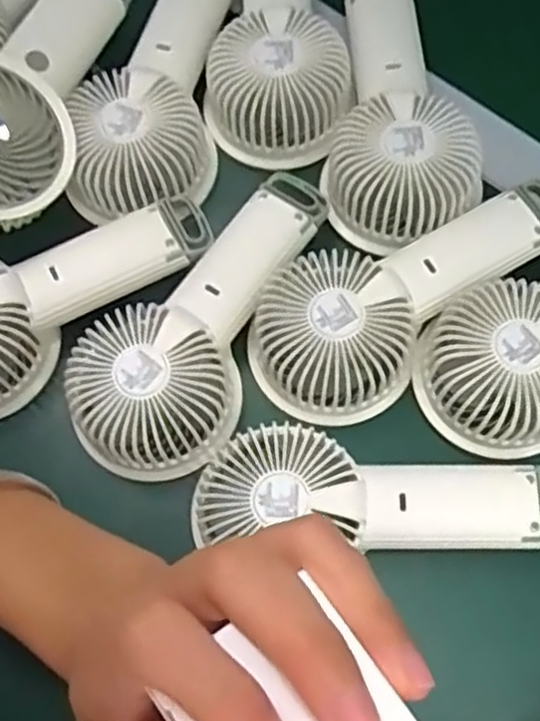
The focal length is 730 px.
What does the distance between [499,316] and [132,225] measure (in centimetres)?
19.8

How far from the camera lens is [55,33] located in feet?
1.34

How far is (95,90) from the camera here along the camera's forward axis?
0.42 meters

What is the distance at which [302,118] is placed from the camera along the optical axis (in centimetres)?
42.0

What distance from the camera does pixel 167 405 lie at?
1.173 ft

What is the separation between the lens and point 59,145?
15.34 inches

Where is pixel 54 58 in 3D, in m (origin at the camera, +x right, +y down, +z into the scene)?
(-0.114, -0.158, 0.407)

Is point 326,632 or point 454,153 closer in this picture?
point 326,632

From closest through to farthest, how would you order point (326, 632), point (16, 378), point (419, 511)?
point (326, 632), point (419, 511), point (16, 378)

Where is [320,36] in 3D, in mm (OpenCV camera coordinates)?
(29, -176, 419)

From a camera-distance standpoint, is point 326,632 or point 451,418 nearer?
point 326,632

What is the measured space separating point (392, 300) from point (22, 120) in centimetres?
20.9

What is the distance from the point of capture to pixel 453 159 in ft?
1.28

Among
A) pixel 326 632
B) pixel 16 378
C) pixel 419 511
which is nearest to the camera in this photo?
pixel 326 632

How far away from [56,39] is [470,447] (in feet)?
1.01

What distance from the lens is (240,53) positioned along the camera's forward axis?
417 millimetres

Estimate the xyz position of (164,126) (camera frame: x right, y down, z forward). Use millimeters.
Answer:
(-56, -124, 407)

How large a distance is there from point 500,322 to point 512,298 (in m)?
0.02

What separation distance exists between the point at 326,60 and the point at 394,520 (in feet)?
0.83

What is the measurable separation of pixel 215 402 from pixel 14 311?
0.367ft

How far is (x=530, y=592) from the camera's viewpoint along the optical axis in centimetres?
36.3

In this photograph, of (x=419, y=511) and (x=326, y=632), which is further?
(x=419, y=511)

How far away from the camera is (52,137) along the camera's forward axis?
389 millimetres
